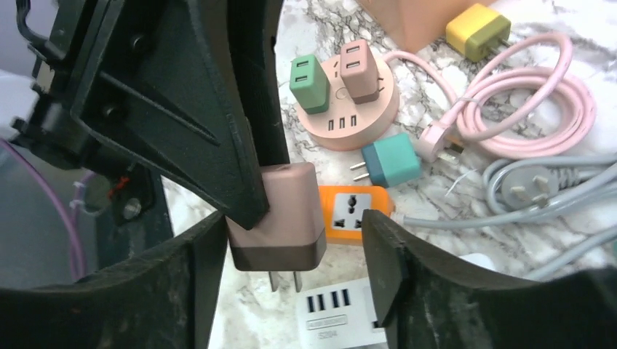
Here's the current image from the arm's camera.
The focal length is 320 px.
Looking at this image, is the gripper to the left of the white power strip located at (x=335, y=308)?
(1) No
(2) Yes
2
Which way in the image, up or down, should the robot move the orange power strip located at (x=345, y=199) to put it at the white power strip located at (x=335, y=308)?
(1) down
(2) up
1
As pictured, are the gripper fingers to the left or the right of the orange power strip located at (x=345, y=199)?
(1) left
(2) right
1
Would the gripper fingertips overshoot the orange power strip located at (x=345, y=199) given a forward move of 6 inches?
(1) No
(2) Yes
2
